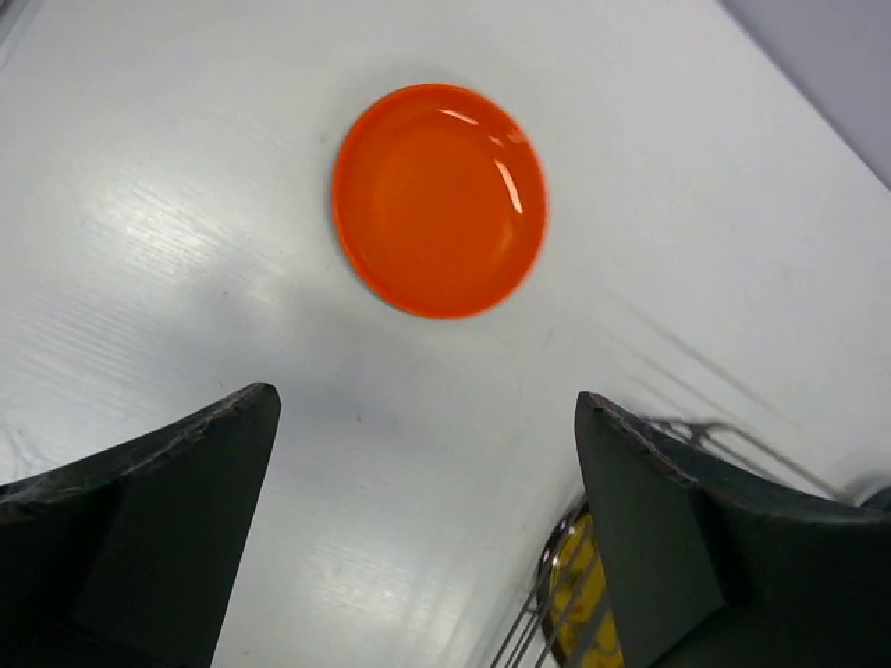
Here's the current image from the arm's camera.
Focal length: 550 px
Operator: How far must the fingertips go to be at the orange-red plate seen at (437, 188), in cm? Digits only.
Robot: 25.6
